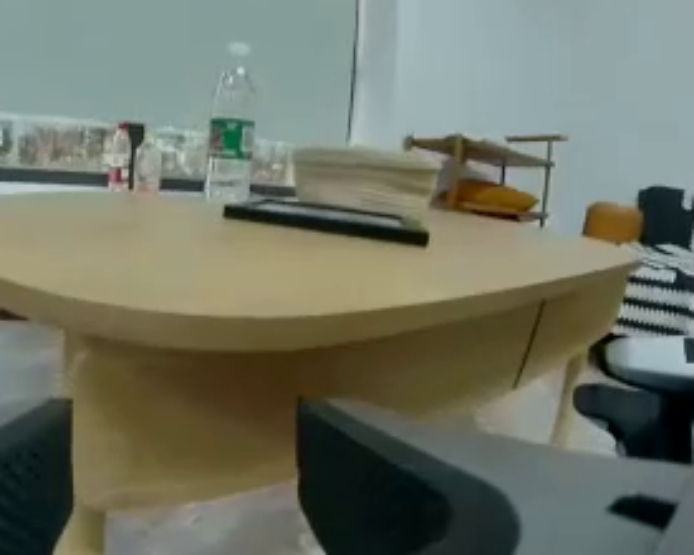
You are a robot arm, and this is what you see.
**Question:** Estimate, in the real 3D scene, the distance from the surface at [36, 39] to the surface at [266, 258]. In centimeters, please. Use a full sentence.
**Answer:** Going straight from the surface at [36, 39] to the surface at [266, 258] covers 134.1 cm.

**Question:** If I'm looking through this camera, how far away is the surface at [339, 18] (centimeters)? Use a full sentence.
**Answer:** The distance from the camera to the surface at [339, 18] is 155.5 cm.

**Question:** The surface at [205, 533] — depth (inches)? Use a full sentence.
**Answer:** The distance from the camera to the surface at [205, 533] is 20.2 in.

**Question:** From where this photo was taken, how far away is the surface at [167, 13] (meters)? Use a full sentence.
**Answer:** From the lens, the surface at [167, 13] is about 1.084 m away.

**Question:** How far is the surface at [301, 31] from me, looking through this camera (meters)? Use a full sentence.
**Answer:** The depth of the surface at [301, 31] is 1.452 m.

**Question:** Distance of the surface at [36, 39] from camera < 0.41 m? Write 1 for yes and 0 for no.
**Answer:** 0

